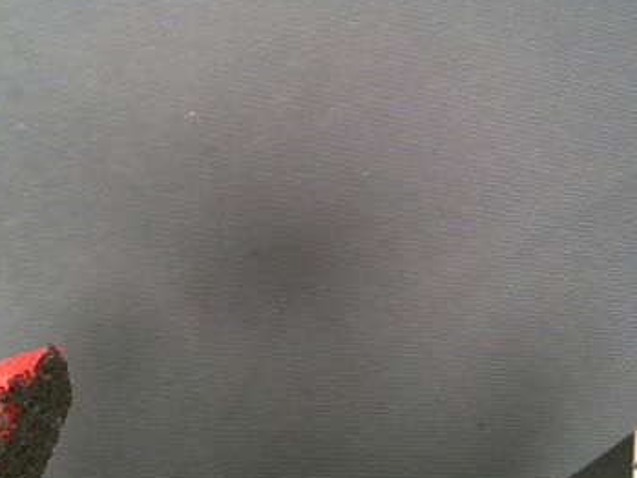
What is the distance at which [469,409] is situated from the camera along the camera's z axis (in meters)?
0.168

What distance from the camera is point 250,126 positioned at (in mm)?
145

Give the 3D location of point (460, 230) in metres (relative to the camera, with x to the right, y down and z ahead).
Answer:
(0.033, -0.002, 0.161)

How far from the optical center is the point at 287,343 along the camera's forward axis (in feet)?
0.504

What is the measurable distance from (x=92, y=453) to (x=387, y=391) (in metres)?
0.064

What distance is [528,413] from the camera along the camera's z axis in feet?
0.566

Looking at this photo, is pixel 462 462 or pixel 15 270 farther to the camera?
pixel 462 462

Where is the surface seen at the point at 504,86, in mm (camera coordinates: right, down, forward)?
(42, -35, 160)

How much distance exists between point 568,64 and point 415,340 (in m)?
0.074

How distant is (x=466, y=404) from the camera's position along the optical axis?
0.168 metres

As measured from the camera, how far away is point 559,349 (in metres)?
0.173

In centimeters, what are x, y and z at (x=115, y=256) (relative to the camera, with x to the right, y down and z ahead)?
(-4.0, 0.3, 14.2)

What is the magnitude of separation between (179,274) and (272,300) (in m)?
0.020

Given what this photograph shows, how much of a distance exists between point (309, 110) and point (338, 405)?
6.5cm

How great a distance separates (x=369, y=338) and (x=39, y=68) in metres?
0.087

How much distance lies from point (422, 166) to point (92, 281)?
0.073 meters

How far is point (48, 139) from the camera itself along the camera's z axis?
13.6 cm

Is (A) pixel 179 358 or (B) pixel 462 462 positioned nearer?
(A) pixel 179 358

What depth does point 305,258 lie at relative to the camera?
0.152 m

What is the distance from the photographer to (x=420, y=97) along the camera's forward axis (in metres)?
0.154

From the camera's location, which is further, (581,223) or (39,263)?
(581,223)
